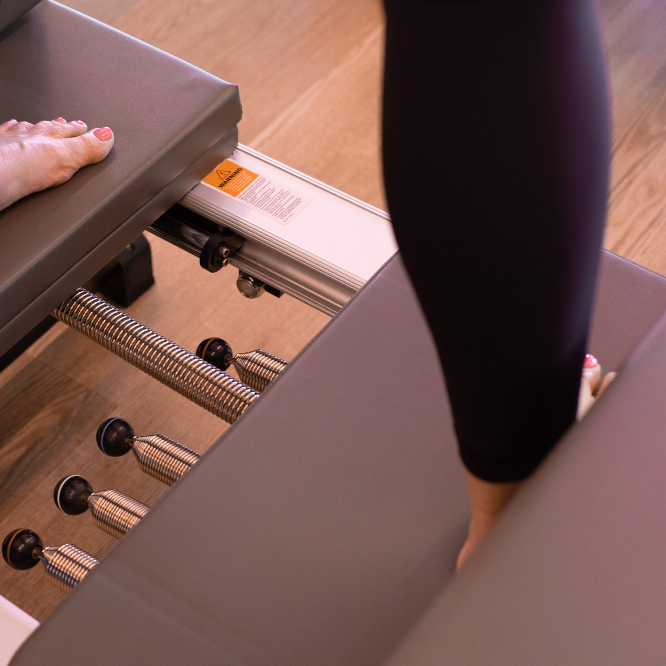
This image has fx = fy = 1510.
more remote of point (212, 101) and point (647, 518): point (212, 101)
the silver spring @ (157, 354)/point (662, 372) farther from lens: silver spring @ (157, 354)
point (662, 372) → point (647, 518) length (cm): 10.0
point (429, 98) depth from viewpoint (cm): 77.7
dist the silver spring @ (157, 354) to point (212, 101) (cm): 25.1
